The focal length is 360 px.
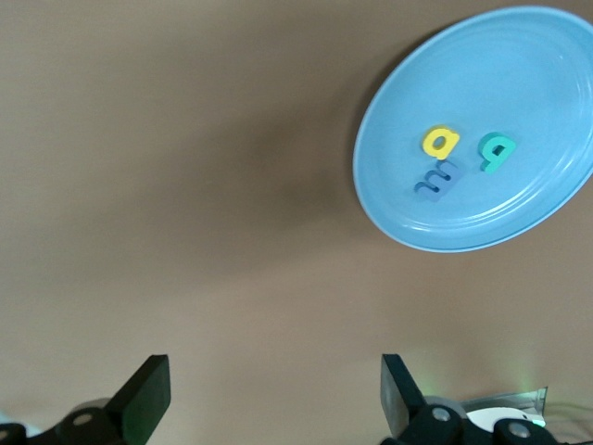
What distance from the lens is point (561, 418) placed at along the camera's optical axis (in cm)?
59.1

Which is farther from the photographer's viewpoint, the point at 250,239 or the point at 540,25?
the point at 250,239

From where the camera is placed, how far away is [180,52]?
24.9cm

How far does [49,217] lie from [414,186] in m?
0.328

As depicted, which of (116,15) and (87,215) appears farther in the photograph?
(87,215)

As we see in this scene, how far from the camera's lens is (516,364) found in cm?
49.2

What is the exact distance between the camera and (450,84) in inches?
10.28

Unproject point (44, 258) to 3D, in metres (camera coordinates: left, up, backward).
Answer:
(0.251, -0.031, -0.352)

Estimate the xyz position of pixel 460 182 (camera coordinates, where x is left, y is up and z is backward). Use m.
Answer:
(-0.140, 0.038, -0.309)

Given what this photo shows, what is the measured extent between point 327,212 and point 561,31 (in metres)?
0.210

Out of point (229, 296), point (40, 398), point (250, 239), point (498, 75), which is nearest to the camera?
point (498, 75)

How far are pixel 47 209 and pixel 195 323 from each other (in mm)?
192

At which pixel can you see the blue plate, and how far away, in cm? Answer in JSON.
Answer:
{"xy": [519, 222], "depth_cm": 32.0}

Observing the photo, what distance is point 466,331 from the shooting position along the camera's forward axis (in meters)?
0.443

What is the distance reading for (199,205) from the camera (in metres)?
0.322

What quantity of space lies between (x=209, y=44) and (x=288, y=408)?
0.492 m

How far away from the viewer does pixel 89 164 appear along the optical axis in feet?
0.969

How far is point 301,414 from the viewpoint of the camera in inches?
21.43
